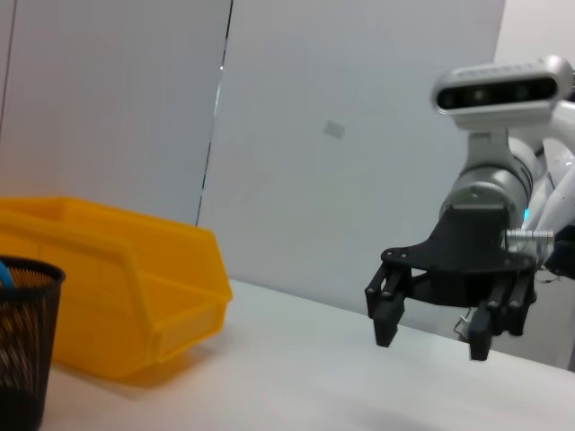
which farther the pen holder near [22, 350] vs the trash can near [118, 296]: The trash can.
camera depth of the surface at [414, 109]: 79.3 centimetres.
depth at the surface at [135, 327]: 42.9 centimetres.
